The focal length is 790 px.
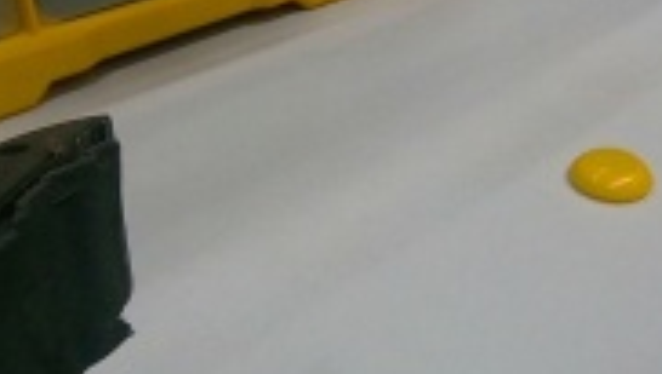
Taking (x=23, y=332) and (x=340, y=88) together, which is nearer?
(x=23, y=332)

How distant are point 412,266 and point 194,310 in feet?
0.20

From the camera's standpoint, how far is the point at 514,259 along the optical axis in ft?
0.77

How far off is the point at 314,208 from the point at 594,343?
0.10 metres

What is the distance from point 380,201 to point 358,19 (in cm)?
15.3

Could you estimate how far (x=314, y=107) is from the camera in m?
0.32

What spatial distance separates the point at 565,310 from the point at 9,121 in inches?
8.66

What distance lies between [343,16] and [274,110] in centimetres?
9.8

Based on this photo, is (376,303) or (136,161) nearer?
(376,303)

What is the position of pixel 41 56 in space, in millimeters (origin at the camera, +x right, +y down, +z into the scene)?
(-110, -51, 319)

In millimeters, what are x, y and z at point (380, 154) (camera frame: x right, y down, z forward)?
(19, -12, 286)

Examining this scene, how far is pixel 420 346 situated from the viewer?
0.688 ft

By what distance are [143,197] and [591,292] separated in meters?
0.15

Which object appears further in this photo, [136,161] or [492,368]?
[136,161]

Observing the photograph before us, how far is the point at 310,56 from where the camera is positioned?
0.36m

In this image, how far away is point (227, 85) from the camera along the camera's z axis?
33.4 cm

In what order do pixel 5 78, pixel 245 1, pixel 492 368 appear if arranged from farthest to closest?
pixel 245 1 → pixel 5 78 → pixel 492 368

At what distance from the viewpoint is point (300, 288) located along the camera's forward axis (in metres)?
0.23

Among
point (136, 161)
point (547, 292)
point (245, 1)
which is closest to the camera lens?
point (547, 292)

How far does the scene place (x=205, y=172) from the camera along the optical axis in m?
0.28

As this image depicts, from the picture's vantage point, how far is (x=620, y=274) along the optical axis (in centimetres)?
22.7

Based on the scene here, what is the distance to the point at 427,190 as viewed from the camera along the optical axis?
26.6 cm

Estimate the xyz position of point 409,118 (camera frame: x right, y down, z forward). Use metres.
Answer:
(0.031, -0.027, 0.308)
